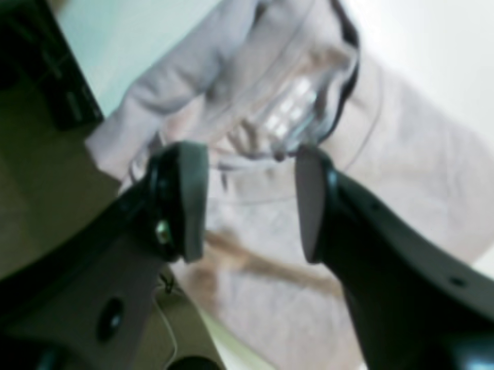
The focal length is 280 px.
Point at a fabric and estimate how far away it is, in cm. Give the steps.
Position in the image: (397, 145)
Edges: (181, 283), (403, 81)
Size in pixels = √((403 - 181)² + (283 - 81)²) = 300 px
Actual size ≈ 20.8 cm
Depth = focal length × actual size / size in pixels = 280 × 20.8 / 300 = 19.4 cm
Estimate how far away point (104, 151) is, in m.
0.181
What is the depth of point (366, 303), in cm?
7.3
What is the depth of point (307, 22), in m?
0.185
